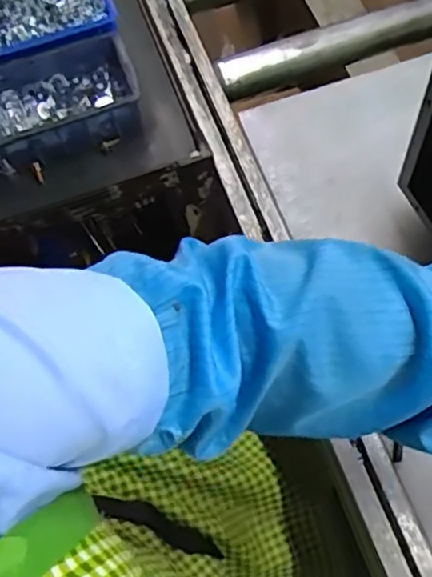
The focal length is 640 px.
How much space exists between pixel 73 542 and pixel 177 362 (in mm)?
88

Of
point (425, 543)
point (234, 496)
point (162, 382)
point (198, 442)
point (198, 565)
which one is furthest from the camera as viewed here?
point (234, 496)

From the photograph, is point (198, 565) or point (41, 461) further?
point (198, 565)

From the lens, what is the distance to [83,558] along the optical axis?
0.901ft

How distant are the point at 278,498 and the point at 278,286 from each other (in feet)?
1.349

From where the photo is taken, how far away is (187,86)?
0.678m

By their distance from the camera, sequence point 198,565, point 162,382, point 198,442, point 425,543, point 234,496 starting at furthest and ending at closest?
1. point 234,496
2. point 198,565
3. point 425,543
4. point 198,442
5. point 162,382

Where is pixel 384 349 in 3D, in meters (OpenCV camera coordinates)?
(0.081, 0.029, 0.303)

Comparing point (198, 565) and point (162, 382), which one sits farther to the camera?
point (198, 565)

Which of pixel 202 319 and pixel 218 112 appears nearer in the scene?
pixel 202 319

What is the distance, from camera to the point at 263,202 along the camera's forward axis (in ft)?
2.016

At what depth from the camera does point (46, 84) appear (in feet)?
2.198

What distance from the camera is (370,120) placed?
0.633 metres

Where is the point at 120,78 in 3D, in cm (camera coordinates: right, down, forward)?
(-9.5, -21.1, 65.1)

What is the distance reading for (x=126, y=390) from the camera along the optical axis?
0.910 feet

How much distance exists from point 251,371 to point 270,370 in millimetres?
16

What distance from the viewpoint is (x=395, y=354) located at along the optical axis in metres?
0.304

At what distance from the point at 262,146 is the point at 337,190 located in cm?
9.1

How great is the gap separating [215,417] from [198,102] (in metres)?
0.447

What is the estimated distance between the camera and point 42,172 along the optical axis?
631 millimetres

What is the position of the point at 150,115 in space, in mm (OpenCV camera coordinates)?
(-65, -172, 643)

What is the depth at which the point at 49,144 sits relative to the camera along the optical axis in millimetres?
622

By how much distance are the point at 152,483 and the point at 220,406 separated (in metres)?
0.347
